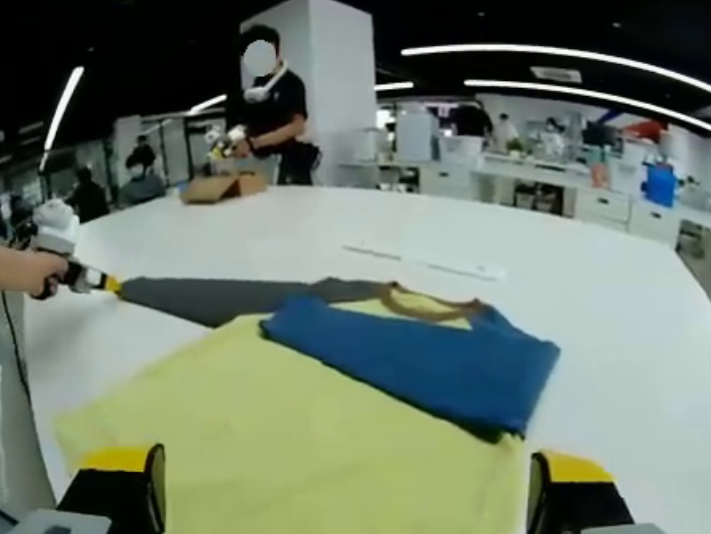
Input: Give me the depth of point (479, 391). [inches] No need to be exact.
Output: 10 in
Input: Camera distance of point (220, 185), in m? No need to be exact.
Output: 1.28 m
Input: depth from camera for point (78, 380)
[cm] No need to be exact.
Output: 28 cm
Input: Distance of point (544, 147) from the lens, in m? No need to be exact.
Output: 4.53 m
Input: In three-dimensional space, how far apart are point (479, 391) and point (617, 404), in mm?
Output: 139 mm
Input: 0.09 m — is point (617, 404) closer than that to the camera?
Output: No
